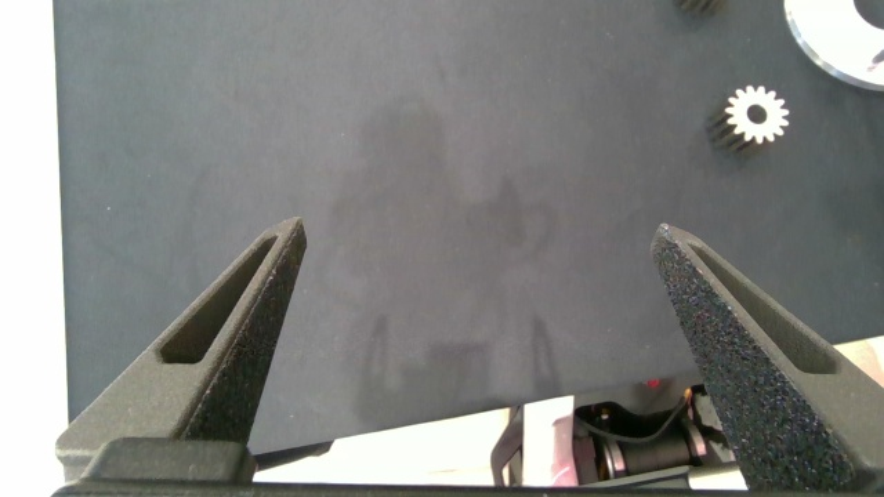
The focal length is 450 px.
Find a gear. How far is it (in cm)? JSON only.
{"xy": [750, 123], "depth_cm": 30.4}
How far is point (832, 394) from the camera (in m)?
0.073
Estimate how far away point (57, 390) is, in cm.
30.3
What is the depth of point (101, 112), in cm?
33.6
